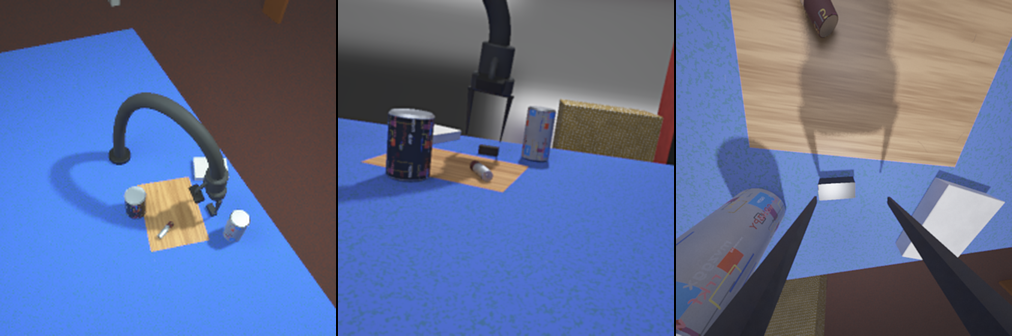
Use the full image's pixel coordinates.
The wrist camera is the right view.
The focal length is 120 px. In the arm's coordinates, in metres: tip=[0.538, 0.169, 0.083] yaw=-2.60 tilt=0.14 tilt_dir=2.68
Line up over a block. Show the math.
Block: pixel (836, 187)
Where the gripper would land: (850, 191)
Error right in the image ≈ -0.017 m
Error up in the image ≈ 0.006 m
Image right, in the arm's axes = (cos(yaw), sin(yaw)) = (cos(-2.60), sin(-2.60)) = (-0.857, -0.516)
Image up, in the arm's axes = (-sin(yaw), cos(yaw)) = (0.516, -0.857)
Move = error right × image right + error up × image up = -0.017 × (-0.857, -0.516) + 0.006 × (0.516, -0.857) = (0.018, 0.004) m
Goal = tip + move = (0.538, 0.169) + (0.018, 0.004) = (0.556, 0.173) m
Length of the move = √(0.018² + 0.004²) = 0.018 m
Lined up before moving (within 0.02 m)? 0.018 < 0.02, so yes
